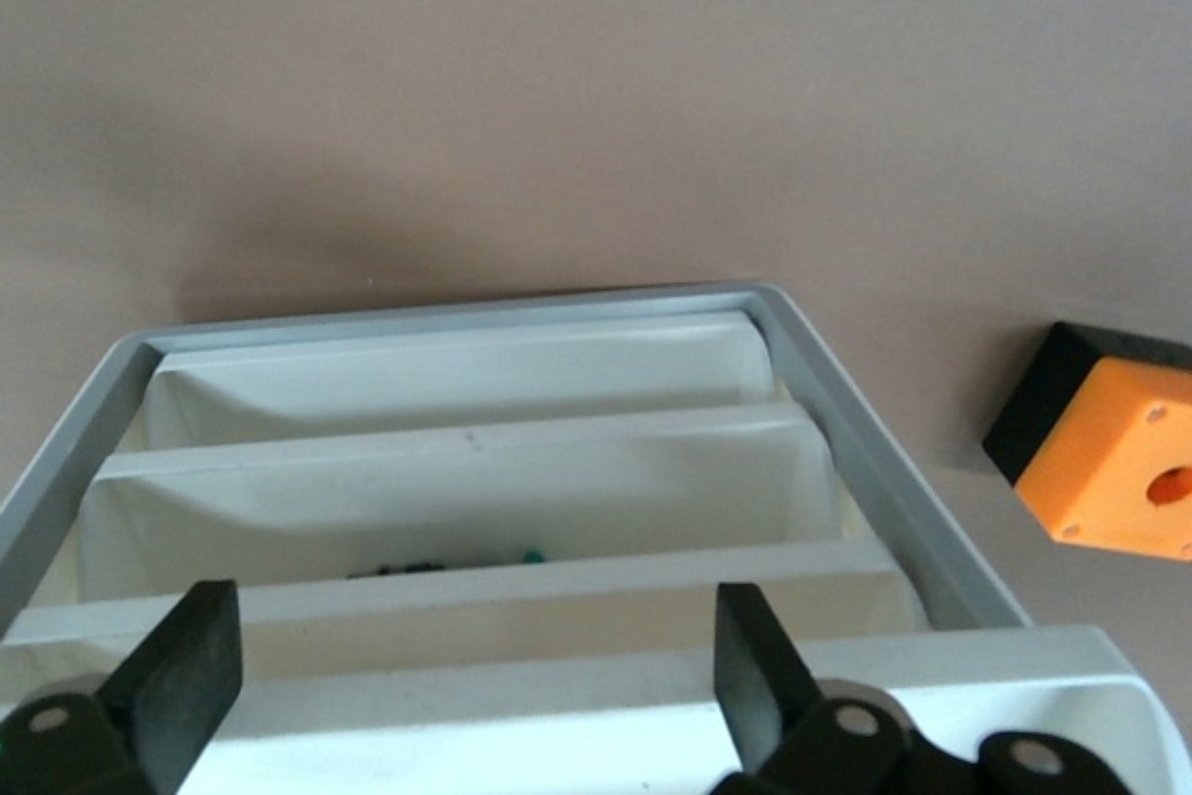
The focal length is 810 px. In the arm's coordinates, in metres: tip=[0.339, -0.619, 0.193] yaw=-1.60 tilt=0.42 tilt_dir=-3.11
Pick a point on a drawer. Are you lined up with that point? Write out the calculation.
Drawer: pixel (482, 722)
Spot straight below the gripper: (489, 237)
Error right in the picture ≈ 0.001 m
Error up in the picture ≈ -0.008 m
Picture right, in the arm's axes = (cos(yaw), sin(yaw)) = (cos(-1.60), sin(-1.60)) = (-0.029, -1.000)
Picture up, in the arm's axes = (-sin(yaw), cos(yaw)) = (1.000, -0.029)
Move = error right × picture right + error up × picture up = 0.001 × (-0.029, -1.000) + (-0.008) × (1.000, -0.029) = (-0.008, -0.001) m
Goal = tip + move = (0.339, -0.619) + (-0.008, -0.001) = (0.331, -0.620) m
Distance to move = √((-0.008)² + (-0.001)²) = 0.008 m
Lined up (within 0.02 m)? 0.008 < 0.02, so yes
